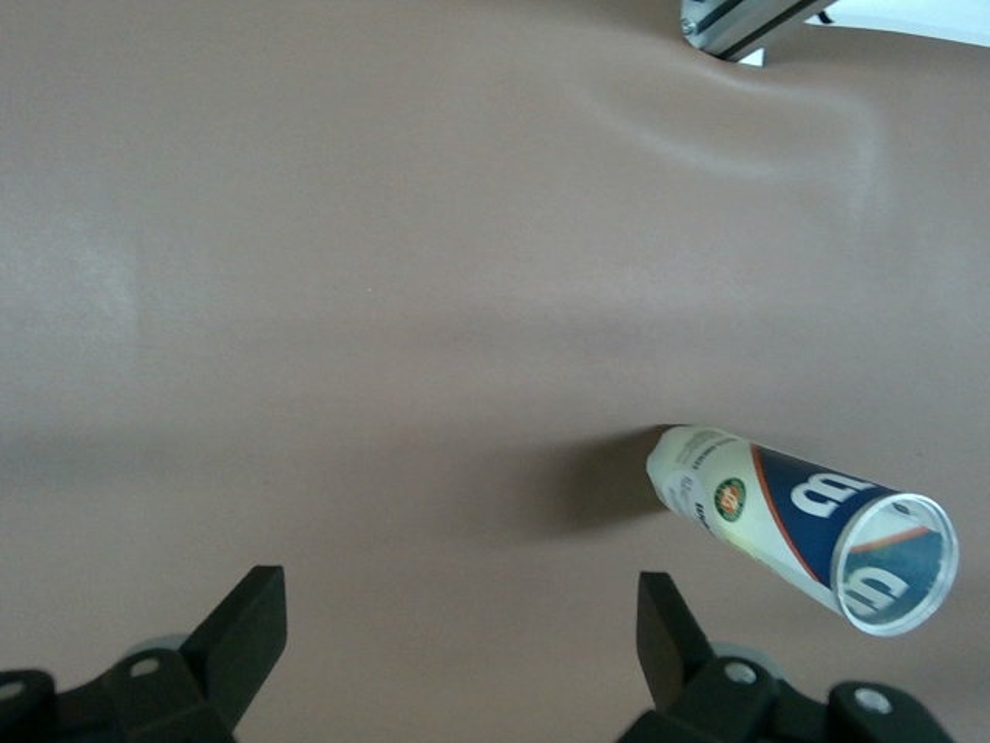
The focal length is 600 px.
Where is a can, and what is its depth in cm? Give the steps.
Pixel: (720, 479)
Edges: (653, 486), (952, 582)
Span in pixels = √((952 − 653)² + (582 − 486)²) = 314 px
True span ≈ 19.9 cm
Depth = focal length × true span / span in pixels = 600 × 19.9 / 314 = 38.0 cm
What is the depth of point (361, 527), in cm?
44.6
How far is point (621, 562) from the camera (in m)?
0.504
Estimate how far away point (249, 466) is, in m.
0.422
